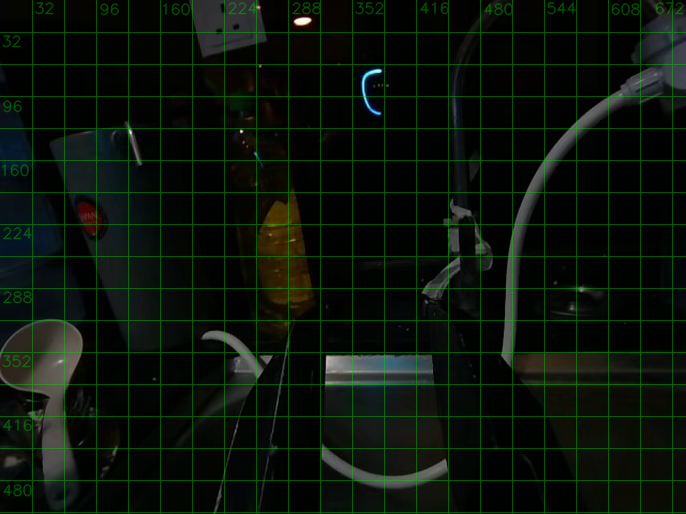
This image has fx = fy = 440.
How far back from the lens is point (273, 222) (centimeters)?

about 46.4 cm

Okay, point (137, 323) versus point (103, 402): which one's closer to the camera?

point (103, 402)

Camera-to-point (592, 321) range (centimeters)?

about 41.4 cm

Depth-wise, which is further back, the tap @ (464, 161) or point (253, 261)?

point (253, 261)

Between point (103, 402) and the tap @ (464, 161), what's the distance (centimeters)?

about 40.6 cm

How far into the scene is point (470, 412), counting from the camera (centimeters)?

about 7.5 cm

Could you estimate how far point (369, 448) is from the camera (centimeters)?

about 42.3 cm

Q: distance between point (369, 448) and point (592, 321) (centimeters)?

about 25.0 cm

